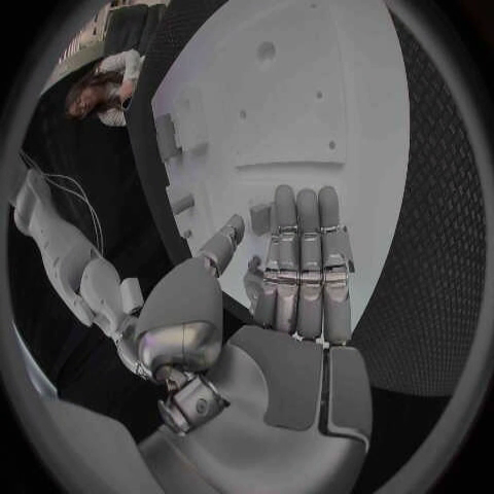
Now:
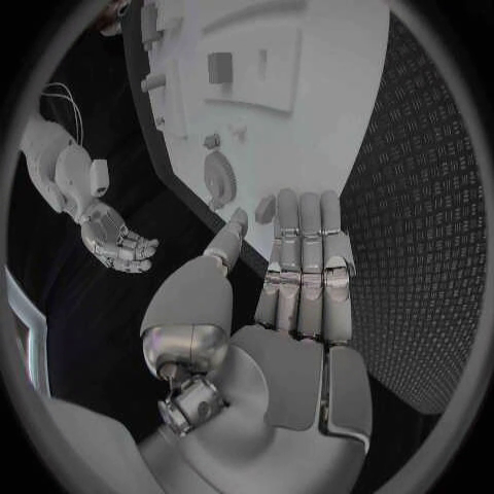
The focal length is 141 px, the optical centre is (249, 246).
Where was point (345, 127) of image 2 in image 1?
[374, 254]
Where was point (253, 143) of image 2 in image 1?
hidden
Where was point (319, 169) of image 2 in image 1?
[355, 283]
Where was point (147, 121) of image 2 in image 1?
[163, 222]
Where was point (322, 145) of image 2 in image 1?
[357, 268]
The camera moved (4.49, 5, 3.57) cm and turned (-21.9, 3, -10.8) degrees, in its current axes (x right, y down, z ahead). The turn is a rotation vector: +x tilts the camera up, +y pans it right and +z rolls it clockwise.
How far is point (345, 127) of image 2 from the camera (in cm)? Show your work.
In image 1: (374, 254)
Lens distortion: too large to triangulate
Depth by eye: about 6.6 cm
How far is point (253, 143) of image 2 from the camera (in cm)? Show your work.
In image 1: hidden, so can't triangulate
Depth by eye: about 12.9 cm
